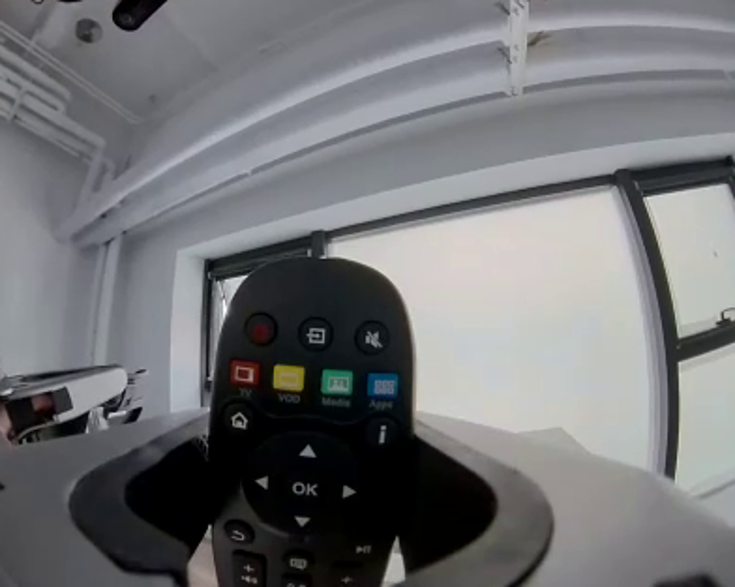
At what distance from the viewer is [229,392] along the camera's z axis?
83 millimetres

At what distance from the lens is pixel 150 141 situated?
1781mm

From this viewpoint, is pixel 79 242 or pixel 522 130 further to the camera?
pixel 79 242

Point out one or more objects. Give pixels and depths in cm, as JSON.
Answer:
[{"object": "black remote control", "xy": [304, 452], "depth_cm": 8.3}]

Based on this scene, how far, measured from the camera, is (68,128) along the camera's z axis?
1.170m

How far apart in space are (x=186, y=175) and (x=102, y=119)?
5.547 feet

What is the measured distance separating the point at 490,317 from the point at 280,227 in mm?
1180

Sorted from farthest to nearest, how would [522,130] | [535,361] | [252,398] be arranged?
[535,361]
[522,130]
[252,398]

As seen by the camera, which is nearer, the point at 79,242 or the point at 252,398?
the point at 252,398

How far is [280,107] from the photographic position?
35.18 inches

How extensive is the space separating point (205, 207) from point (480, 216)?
1645mm

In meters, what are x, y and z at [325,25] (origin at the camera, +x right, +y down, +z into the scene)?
(-0.191, -1.757, 1.398)

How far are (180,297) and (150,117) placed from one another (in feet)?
5.948

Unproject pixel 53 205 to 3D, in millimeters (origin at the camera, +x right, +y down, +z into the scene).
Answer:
(-2498, -693, 1354)

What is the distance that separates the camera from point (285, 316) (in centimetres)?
9.1

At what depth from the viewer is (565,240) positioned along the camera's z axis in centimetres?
130.6

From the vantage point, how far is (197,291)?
172.9cm

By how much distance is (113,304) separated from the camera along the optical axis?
1.644 m
